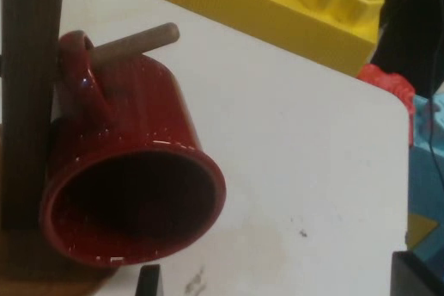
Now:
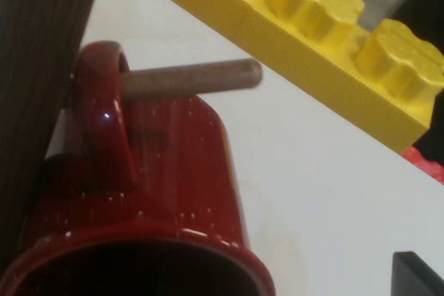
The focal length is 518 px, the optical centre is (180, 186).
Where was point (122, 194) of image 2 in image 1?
[106, 130]
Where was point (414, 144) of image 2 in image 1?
[371, 61]
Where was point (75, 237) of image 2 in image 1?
[82, 160]
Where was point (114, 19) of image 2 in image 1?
[76, 9]
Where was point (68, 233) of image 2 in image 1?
[77, 158]
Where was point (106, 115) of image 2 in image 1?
[84, 80]
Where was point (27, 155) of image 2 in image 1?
[39, 118]
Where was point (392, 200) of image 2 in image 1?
[337, 111]
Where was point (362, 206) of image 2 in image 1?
[312, 121]
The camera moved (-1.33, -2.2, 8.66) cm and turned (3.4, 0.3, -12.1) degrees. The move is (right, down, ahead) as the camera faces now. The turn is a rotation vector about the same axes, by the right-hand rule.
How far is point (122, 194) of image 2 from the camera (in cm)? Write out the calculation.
Match in image 1: (106, 130)
Lens distortion: small
With the camera's turn undone = (106, 130) rotated by (-3.4, -0.3, 12.1) degrees = (114, 146)
Parallax in y = 146 - 194 = -48 px
Pixels from centre = 146 - 186 = -40 px
Depth = (focal length * move down - pixels from centre * move ahead) / parallax = (518 * (-2.2) - (-40) * 8.66) / (-48) = (-1139.6 - (-346.4)) / (-48) = -793.2 / (-48) = 16.5 cm
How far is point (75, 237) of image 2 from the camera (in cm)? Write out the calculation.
Match in image 1: (82, 160)
Lens distortion: small
With the camera's turn undone = (82, 160) rotated by (-3.4, -0.3, 12.1) degrees = (84, 170)
Parallax in y = 170 - 237 = -67 px
Pixels from centre = 170 - 186 = -16 px
Depth = (focal length * move down - pixels from centre * move ahead) / parallax = (518 * (-2.2) - (-16) * 8.66) / (-67) = (-1139.6 - (-138.56)) / (-67) = -1001.04 / (-67) = 14.9 cm
